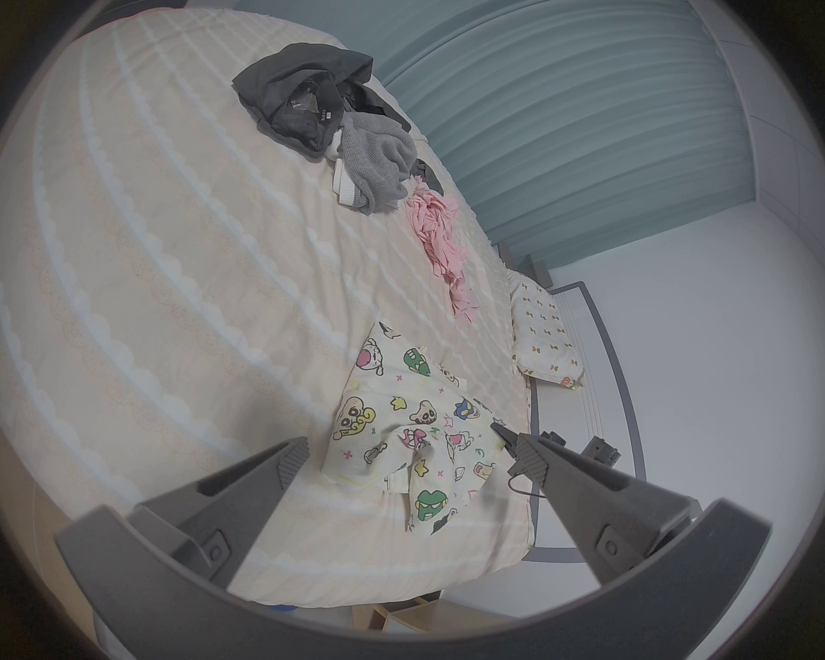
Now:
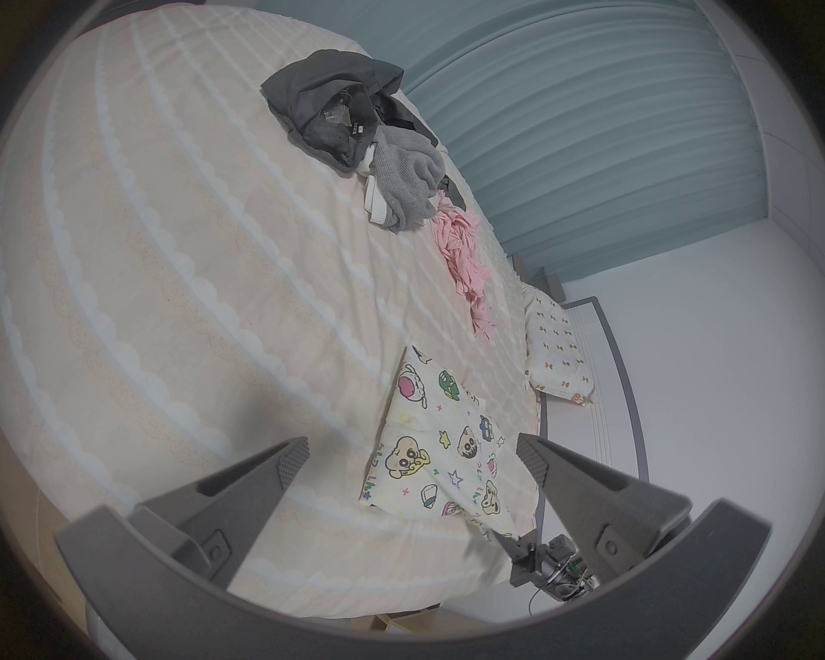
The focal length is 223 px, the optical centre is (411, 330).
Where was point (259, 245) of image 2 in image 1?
[224, 224]
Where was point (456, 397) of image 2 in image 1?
[427, 374]
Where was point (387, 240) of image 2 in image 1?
[356, 221]
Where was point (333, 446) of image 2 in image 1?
[297, 420]
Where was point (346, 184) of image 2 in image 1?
[315, 168]
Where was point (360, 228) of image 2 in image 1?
[327, 208]
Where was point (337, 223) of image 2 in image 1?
[304, 203]
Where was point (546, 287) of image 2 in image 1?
[532, 274]
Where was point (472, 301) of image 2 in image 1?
[450, 283]
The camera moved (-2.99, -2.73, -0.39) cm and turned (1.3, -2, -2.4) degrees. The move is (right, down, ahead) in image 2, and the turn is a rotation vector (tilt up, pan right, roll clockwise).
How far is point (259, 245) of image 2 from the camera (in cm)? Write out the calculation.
Same point in image 1: (224, 224)
Lens distortion: too large to triangulate
Depth ~ 18.0 cm
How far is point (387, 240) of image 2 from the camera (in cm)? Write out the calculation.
Same point in image 1: (356, 221)
Lens distortion: too large to triangulate
Depth ~ 34.1 cm
